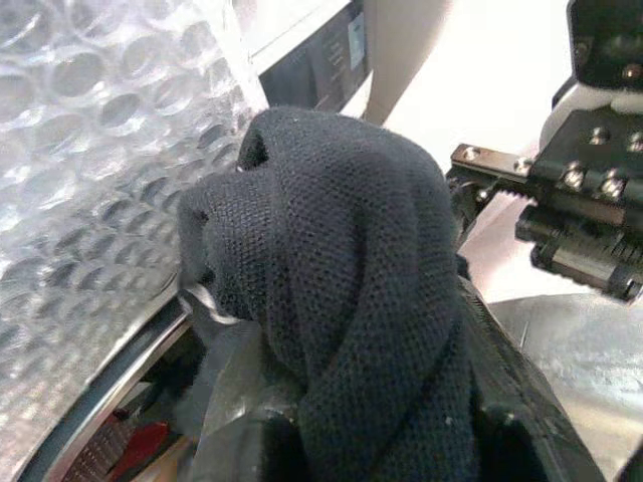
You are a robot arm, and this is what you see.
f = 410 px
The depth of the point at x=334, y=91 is 34 centimetres.
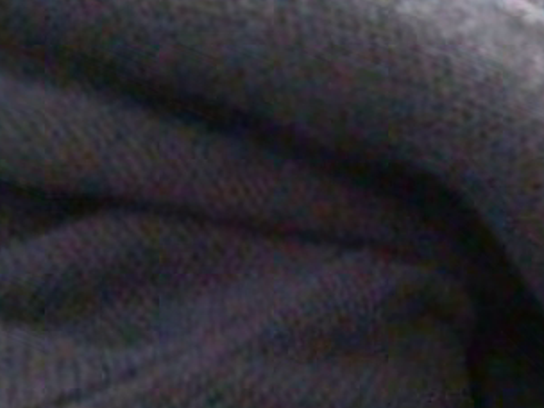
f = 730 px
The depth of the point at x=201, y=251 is 6 centimetres.
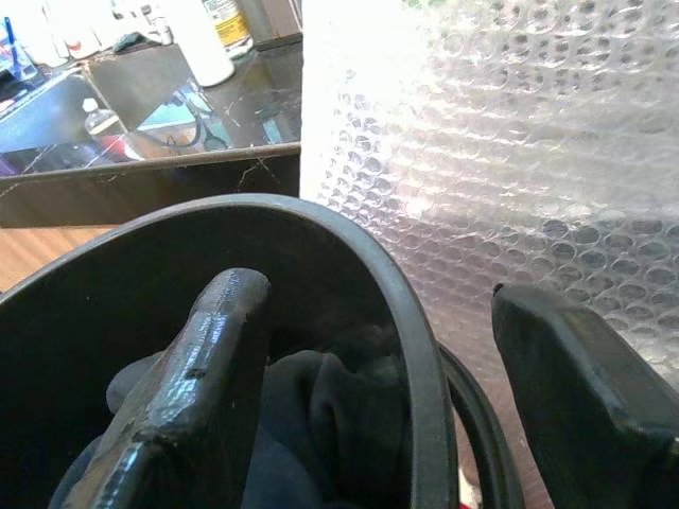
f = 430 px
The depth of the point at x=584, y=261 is 15 centimetres.
